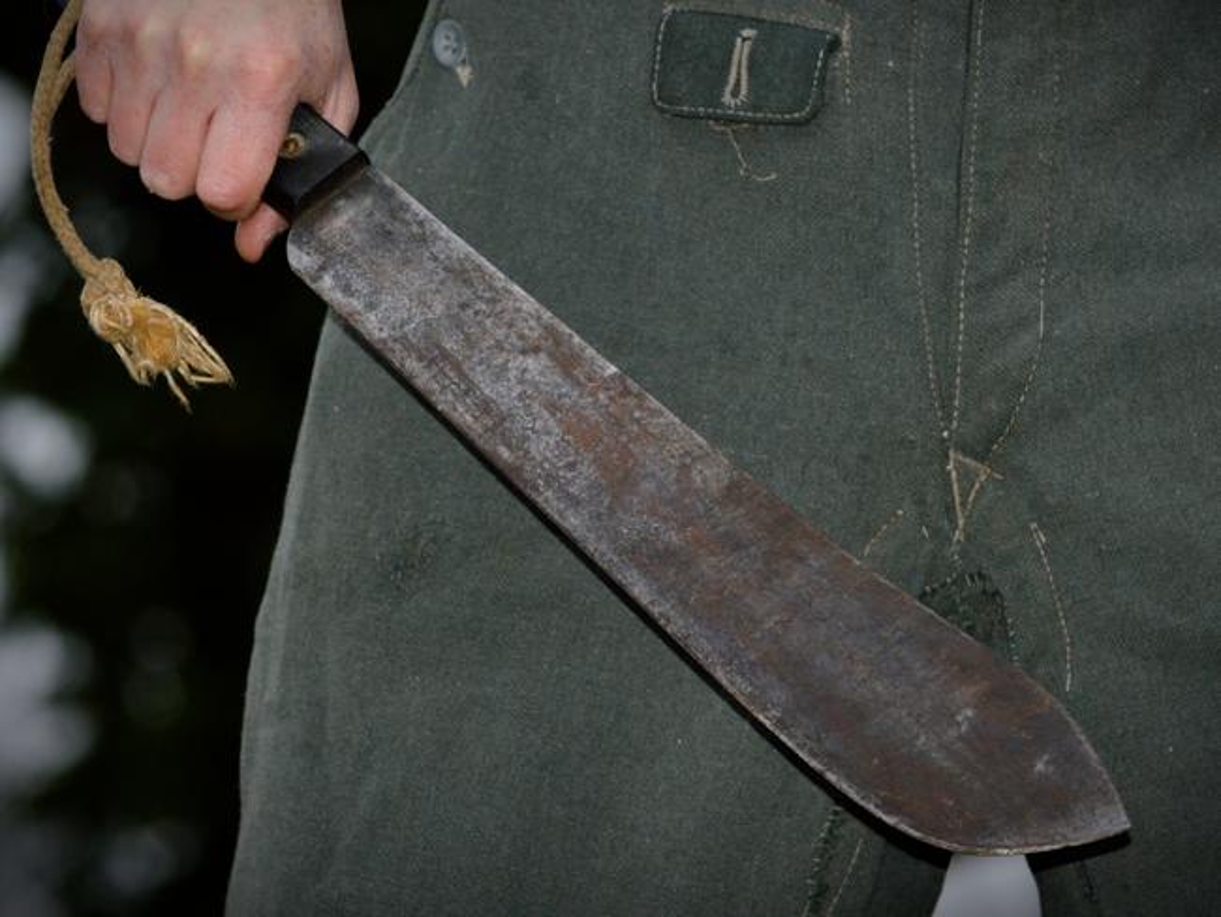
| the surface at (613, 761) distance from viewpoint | 890 millimetres |
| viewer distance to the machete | 826 millimetres |
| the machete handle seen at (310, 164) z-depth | 879 millimetres |
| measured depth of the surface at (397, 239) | 870 millimetres |
